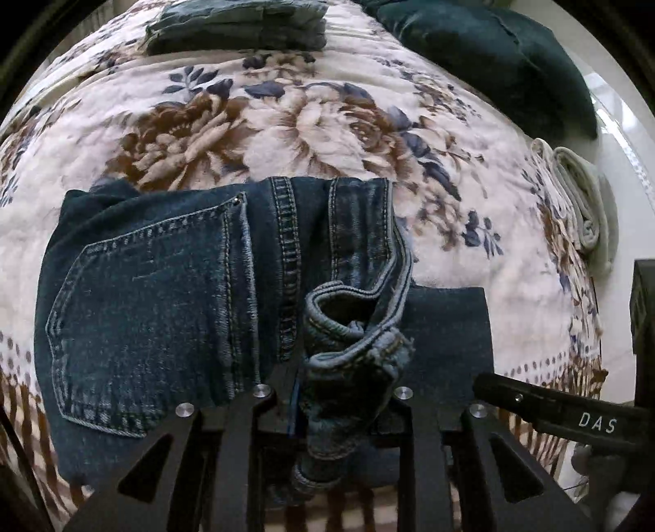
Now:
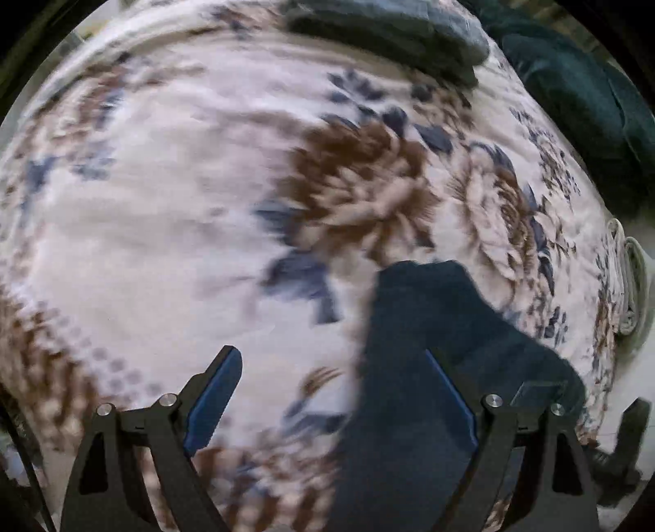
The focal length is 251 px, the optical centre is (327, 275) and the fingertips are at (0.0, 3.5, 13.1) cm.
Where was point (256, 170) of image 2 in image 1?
[97, 158]
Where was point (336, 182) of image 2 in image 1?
[150, 147]
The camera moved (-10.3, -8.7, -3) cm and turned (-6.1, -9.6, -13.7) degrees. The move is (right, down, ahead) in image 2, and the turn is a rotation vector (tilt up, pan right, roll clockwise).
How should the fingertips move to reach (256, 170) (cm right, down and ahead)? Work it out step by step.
Same point in image 1: (97, 158)
Lens distortion: too large to triangulate
Estimated depth ≈ 18.8 cm
Right of the camera ≈ -5.9 cm
Down from the camera ≈ -8.7 cm
Offset = (right, down, depth) - fingertips = (-5.9, -8.7, 18.8) - (0.0, 3.5, 13.1) = (-5.9, -12.2, 5.7) cm
If I closed now, would that point be between the fingertips? no
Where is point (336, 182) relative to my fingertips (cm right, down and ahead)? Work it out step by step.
Same point in image 1: (150, 147)
Lens distortion: too large to triangulate
Estimated depth ≈ 19.7 cm
Right of the camera ≈ 0.7 cm
Down from the camera ≈ -7.7 cm
Offset = (right, down, depth) - fingertips = (0.7, -7.7, 19.7) - (0.0, 3.5, 13.1) = (0.7, -11.2, 6.6) cm
If I closed now, would that point be between the fingertips? no
